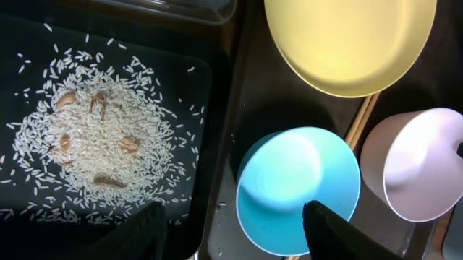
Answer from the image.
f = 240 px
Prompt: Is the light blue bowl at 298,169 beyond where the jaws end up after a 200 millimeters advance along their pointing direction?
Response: No.

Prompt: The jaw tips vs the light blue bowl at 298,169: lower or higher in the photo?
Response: Lower.

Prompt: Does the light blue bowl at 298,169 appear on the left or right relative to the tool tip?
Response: Right.

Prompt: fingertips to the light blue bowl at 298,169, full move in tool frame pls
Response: Right by 70 millimeters, down by 76 millimeters, forward by 137 millimeters.

